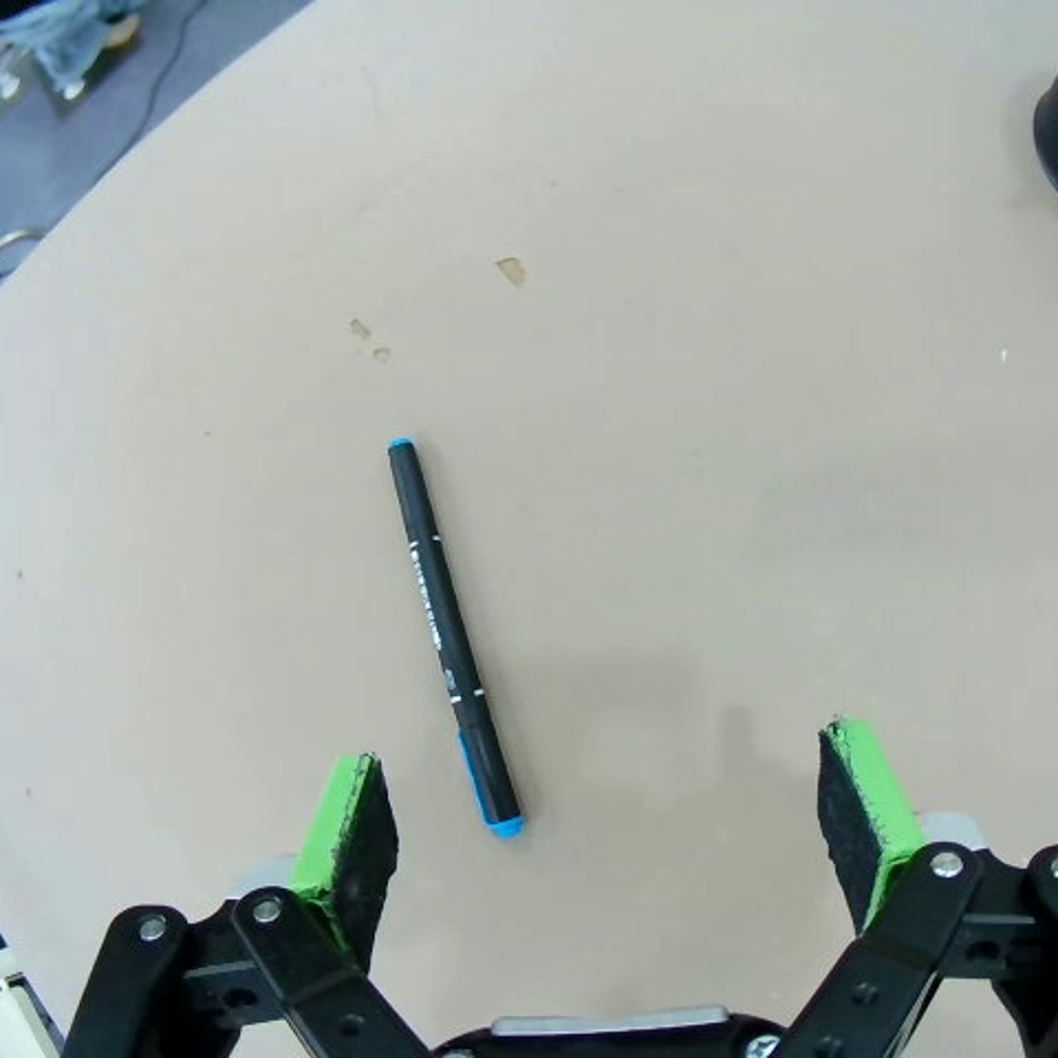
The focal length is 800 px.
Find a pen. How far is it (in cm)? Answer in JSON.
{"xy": [452, 635], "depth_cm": 24.4}
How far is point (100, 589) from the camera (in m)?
0.278
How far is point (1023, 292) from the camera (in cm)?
23.3
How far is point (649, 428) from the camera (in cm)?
24.9
